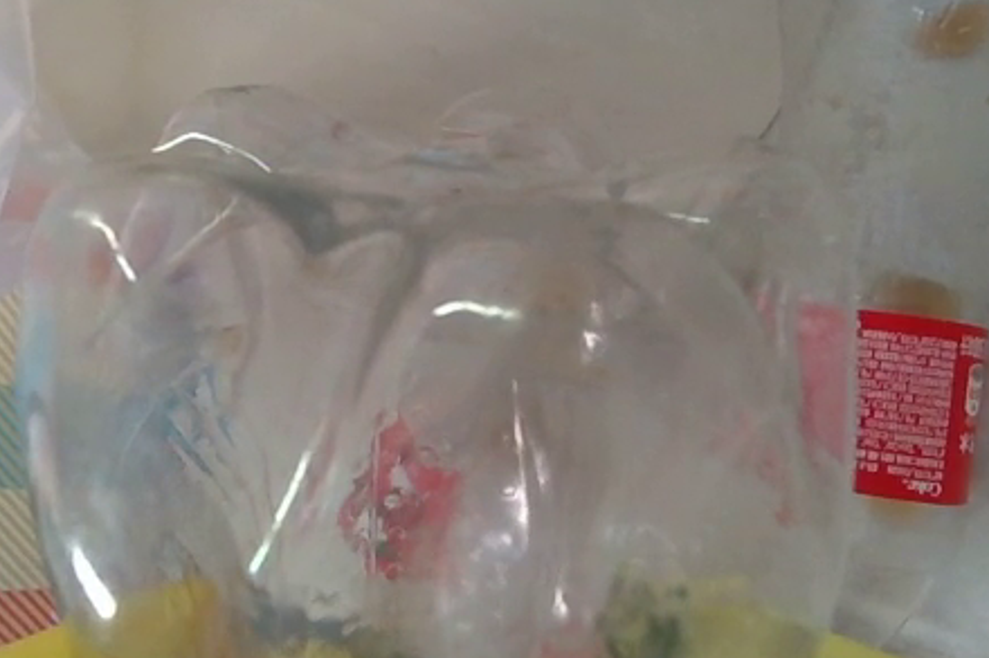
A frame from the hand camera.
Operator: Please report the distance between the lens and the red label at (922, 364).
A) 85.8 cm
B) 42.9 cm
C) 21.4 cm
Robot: C) 21.4 cm
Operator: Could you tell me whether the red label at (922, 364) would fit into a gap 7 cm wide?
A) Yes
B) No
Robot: A) Yes
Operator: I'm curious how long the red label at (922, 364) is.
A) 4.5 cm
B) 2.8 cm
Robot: A) 4.5 cm
